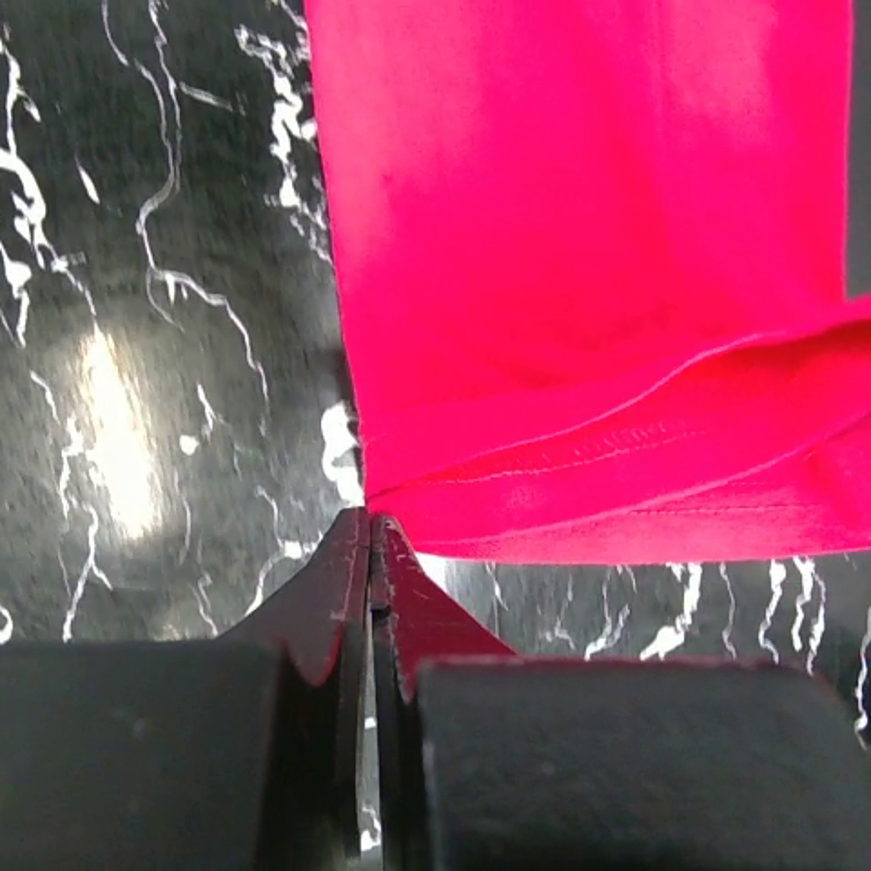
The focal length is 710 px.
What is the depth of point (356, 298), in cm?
23.3
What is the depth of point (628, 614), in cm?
30.4
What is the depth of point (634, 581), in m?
0.300
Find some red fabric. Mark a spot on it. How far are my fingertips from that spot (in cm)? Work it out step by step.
Where the fingertips would meet: at (372, 534), depth ≈ 14.9 cm
Red fabric: at (616, 358), depth ≈ 22.0 cm
Ahead = object depth − fingertip depth = 22.0 − 14.9 = 7.1 cm
Right of the fingertips ≈ 7.5 cm
Down from the fingertips ≈ -4.5 cm
Total distance = √(ahead² + right² + down²) = √(7.1² + 7.5² + (-4.5)²) = 11.3 cm
